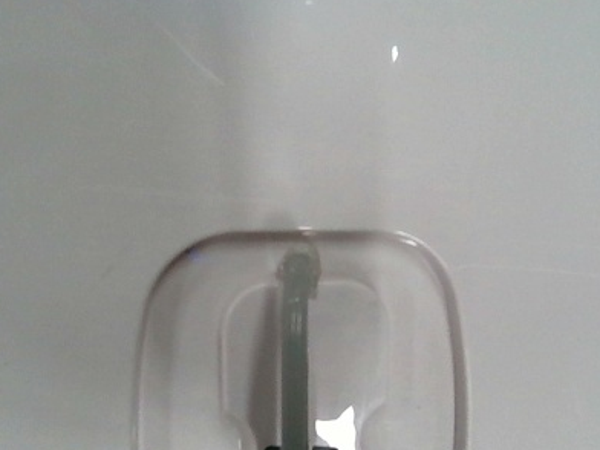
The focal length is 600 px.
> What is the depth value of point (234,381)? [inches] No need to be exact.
8 in
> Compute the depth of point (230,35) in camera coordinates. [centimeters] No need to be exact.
19 cm
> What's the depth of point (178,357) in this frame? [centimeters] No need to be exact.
20 cm
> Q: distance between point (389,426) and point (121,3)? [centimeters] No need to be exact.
16 cm
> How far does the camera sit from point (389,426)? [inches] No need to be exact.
8 in
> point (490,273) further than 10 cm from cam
yes
